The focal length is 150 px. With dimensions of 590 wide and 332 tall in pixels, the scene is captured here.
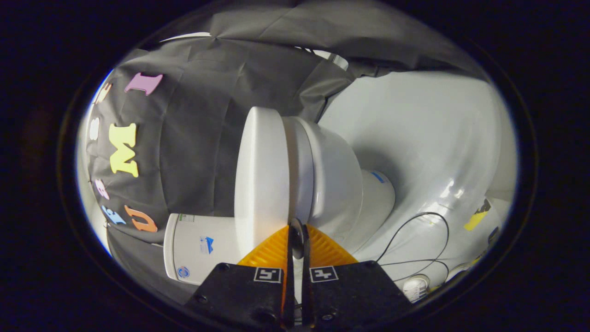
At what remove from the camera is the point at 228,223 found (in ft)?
1.556

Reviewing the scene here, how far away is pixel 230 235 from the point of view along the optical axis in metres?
0.427

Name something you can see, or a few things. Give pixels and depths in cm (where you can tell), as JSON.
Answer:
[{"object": "seat", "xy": [298, 171]}, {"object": "tank", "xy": [193, 249], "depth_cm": 32.5}, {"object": "glossy white floor", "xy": [438, 138]}, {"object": "bowl", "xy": [336, 180]}]

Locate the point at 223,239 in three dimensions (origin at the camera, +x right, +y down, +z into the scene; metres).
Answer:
(-0.263, 0.284, 0.408)

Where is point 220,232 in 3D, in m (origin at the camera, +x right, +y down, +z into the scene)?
(-0.284, 0.266, 0.431)

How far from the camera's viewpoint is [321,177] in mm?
157

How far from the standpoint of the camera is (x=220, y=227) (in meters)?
0.450

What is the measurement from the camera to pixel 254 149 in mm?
142

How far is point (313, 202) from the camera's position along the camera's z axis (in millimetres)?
154

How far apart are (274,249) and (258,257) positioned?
1.6cm

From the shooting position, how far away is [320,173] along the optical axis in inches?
6.25

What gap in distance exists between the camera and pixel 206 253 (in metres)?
0.333
